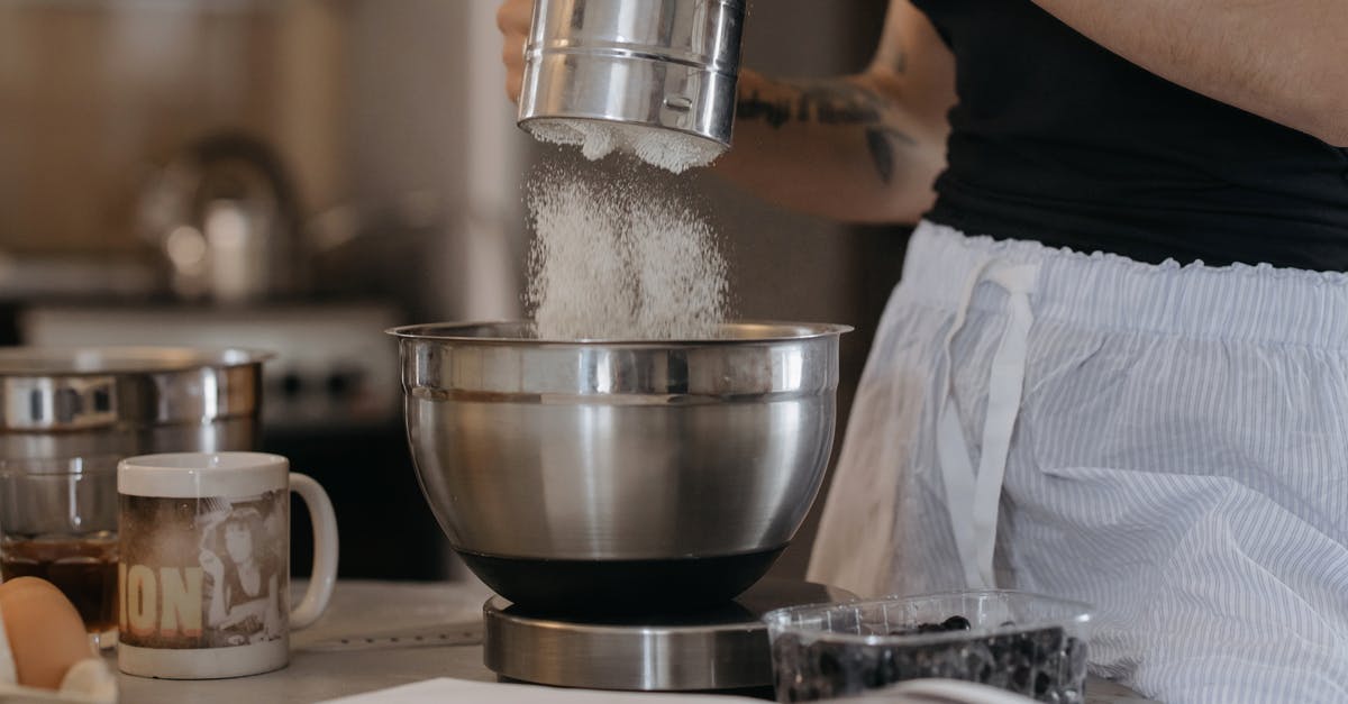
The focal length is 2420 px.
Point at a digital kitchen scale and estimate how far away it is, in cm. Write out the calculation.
Position in the image: (647, 643)
Endpoints: (485, 655), (852, 597)
Size in the image = √((852 - 485)² + (655 - 597)²) = 372 px
Actual size ≈ 17.0 cm
Distance = focal length · actual size / size in the image = 2420 · 17.0 / 372 = 110.6 cm
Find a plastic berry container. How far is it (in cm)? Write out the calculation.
Position in the image: (932, 643)
Endpoints: (774, 646), (1086, 641)
Size in the image = √((1086 - 774)² + (646 - 641)²) = 312 px
Actual size ≈ 13.0 cm
Distance = focal length · actual size / size in the image = 2420 · 13.0 / 312 = 100.8 cm
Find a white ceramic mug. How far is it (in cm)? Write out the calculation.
Position in the image: (215, 563)
Endpoints: (184, 678), (242, 451)
Size in the image = √((242 - 184)² + (678 - 451)²) = 234 px
Actual size ≈ 11.0 cm
Distance = focal length · actual size / size in the image = 2420 · 11.0 / 234 = 113.8 cm
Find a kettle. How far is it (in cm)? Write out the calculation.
Position in the image: (227, 221)
Endpoints: (184, 148), (269, 296)
Size in the image = √((269 - 184)² + (296 - 148)²) = 171 px
Actual size ≈ 22.5 cm
Distance = focal length · actual size / size in the image = 2420 · 22.5 / 171 = 318.4 cm
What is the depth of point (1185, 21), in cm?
114.6
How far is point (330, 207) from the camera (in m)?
3.343
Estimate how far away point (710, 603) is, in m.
1.144
